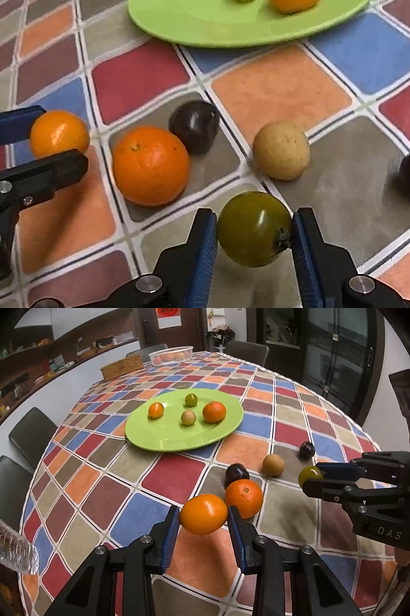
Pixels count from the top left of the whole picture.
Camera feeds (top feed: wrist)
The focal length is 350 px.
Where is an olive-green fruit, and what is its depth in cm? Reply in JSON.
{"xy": [253, 228], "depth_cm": 11.3}
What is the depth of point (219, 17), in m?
0.264
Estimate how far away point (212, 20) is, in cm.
25.9
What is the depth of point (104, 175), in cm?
18.9
